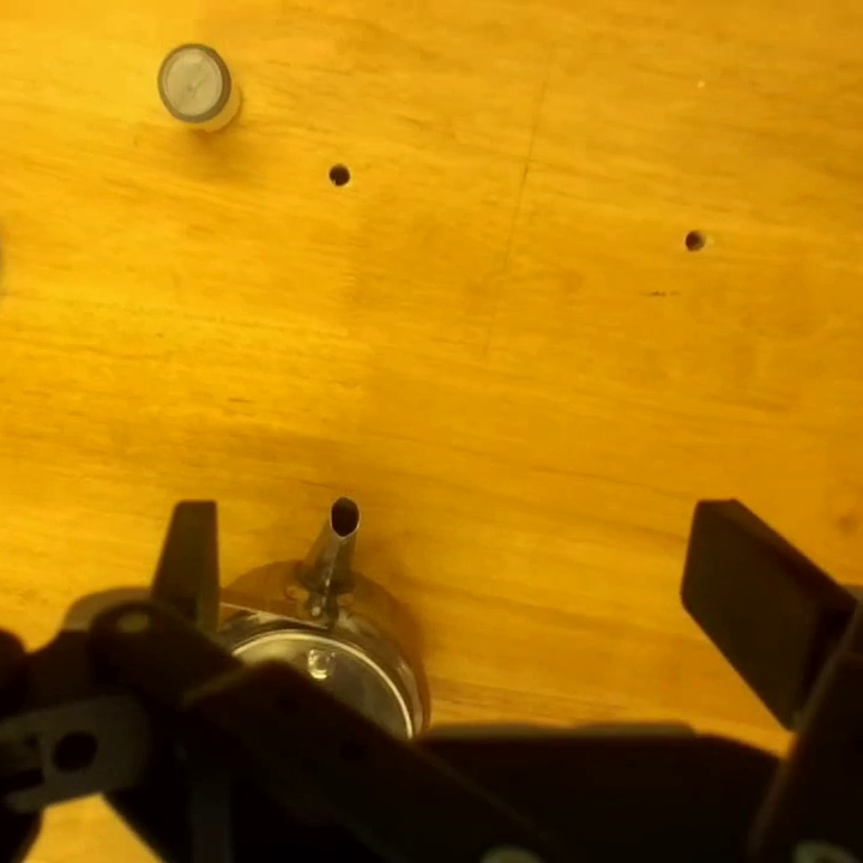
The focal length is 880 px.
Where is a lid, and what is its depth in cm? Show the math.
Pixel: (194, 73)
Endpoints: (158, 83), (230, 83)
Size in the image = 230 - 158 = 72 px
Real size: about 2.8 cm
Depth = focal length * real size / size in the image = 880 * 2.8 / 72 = 34.2 cm
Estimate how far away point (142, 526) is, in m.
0.43
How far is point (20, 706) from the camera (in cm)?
10.4
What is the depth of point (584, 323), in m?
0.40
